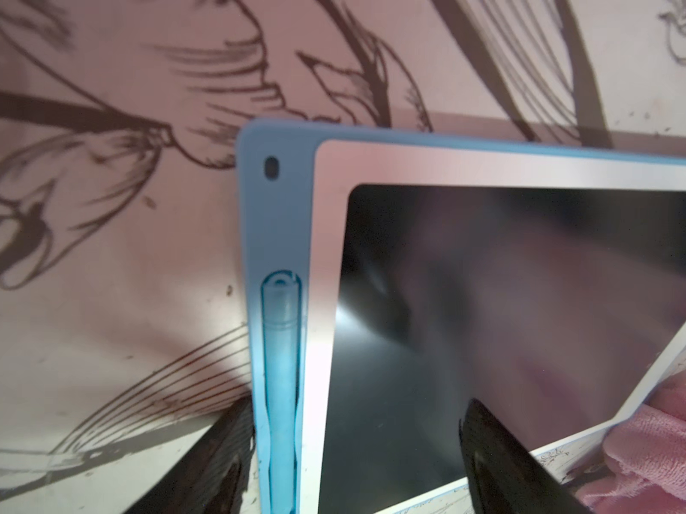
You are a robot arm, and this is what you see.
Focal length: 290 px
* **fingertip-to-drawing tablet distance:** 6.6 cm
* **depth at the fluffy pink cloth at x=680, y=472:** 22.9 cm
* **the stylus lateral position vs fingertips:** Left 1.9 cm
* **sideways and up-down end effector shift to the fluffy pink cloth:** Right 25.5 cm; down 16.2 cm
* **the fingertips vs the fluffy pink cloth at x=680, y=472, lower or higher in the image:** Higher
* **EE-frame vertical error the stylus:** Up 5.0 cm
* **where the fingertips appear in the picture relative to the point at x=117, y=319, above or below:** Below
